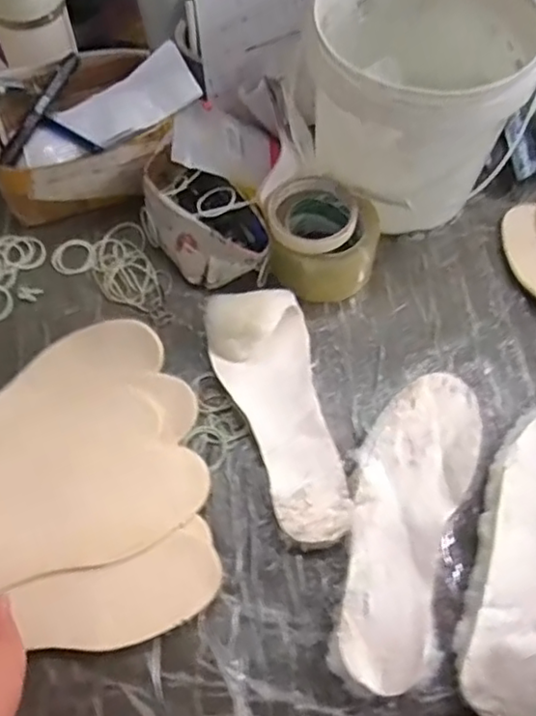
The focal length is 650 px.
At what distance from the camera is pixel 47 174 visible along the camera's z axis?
642 mm

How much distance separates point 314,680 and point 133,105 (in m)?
0.565

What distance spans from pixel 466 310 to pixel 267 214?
225 millimetres

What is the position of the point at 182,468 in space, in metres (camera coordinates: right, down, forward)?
(-0.075, 0.096, 0.570)

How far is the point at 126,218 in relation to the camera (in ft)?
2.358

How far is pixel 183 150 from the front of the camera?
0.647 meters

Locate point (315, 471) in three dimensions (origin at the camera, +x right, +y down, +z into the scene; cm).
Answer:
(4.1, 9.8, 56.5)

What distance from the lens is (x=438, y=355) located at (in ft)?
2.098

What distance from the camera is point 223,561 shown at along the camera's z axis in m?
0.543

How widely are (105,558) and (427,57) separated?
583mm

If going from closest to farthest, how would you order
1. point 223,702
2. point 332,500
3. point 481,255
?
point 223,702 → point 332,500 → point 481,255

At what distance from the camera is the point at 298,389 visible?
0.607 meters

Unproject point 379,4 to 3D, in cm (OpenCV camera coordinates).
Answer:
(11.6, -36.8, 67.9)

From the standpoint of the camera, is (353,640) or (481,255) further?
(481,255)

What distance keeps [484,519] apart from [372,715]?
0.177m

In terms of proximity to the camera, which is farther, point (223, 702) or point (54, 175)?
point (54, 175)

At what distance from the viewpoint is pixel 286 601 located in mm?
527

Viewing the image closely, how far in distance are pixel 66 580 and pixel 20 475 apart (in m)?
0.100

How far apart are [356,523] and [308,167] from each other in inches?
14.47

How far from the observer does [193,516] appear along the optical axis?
54.8 cm

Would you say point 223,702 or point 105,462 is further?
point 105,462

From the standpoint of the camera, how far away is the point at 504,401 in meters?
0.616

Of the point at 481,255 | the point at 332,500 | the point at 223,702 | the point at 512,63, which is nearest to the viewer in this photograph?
the point at 223,702
